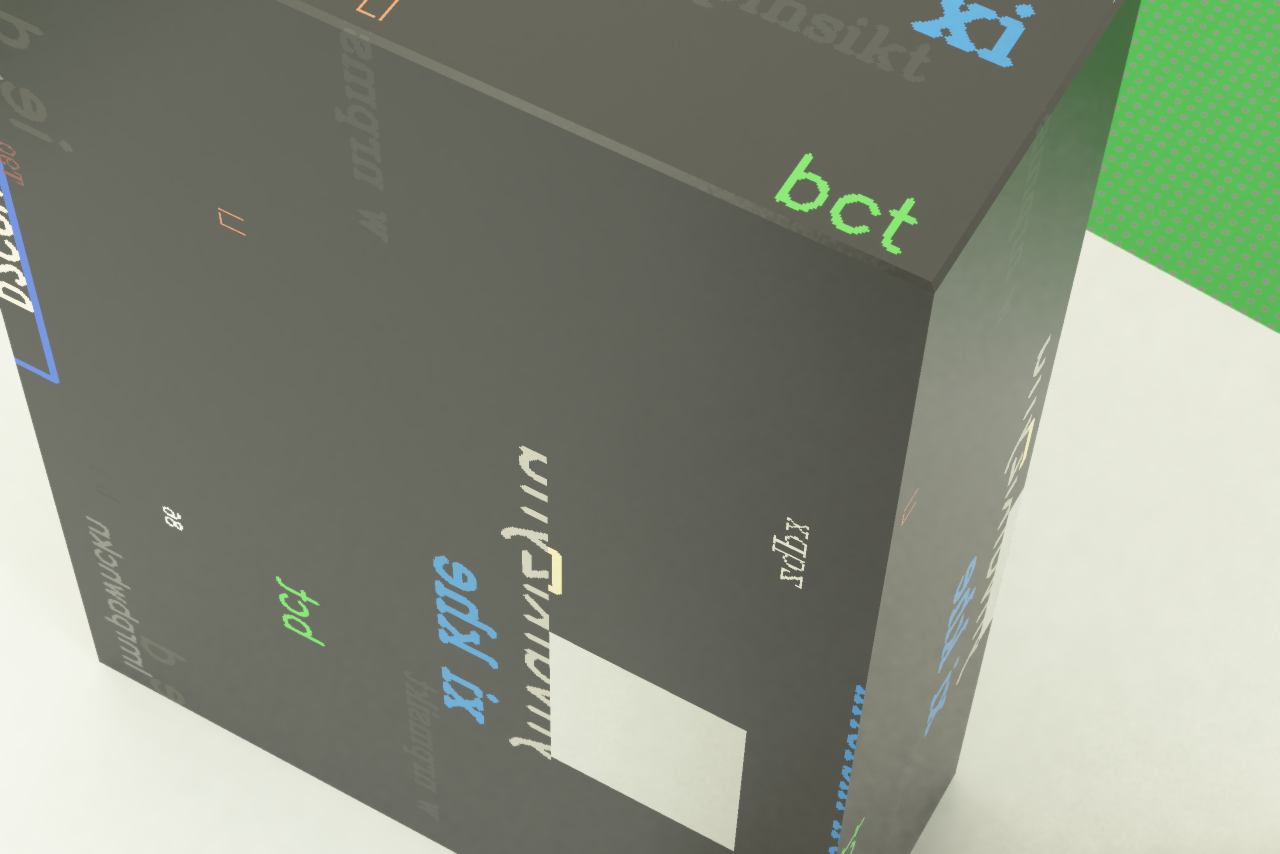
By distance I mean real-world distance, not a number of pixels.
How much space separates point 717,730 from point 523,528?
44 mm

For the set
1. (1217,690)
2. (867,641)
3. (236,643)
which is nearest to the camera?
(867,641)

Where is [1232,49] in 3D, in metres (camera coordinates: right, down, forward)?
(0.366, -0.233, 1.690)

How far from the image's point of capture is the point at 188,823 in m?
0.498

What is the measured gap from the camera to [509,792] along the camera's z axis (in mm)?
463

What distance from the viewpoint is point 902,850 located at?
1.592 ft

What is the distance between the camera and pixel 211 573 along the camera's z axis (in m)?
0.460

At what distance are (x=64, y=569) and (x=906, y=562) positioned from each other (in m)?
0.223

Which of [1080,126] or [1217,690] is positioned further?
[1217,690]

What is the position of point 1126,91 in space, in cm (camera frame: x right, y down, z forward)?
(29.7, -20.5, 166.8)

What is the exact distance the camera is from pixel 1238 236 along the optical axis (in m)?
1.604

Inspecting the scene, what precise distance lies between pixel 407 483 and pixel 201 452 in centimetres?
4.5

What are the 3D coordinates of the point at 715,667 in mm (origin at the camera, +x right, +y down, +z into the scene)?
(11, 35, 393)

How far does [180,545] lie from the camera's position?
1.503ft

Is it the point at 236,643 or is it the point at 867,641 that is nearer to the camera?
the point at 867,641

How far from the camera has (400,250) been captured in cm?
35.5

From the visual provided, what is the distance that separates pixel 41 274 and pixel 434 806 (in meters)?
0.128

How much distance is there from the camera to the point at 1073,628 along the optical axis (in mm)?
526

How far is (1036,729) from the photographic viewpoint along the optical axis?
0.513 meters

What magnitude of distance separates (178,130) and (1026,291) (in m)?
0.113

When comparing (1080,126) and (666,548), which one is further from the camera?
(666,548)

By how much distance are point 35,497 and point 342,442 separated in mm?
157

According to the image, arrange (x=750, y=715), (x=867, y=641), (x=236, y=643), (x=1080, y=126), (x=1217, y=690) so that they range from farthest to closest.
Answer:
(x=1217, y=690) → (x=236, y=643) → (x=750, y=715) → (x=867, y=641) → (x=1080, y=126)
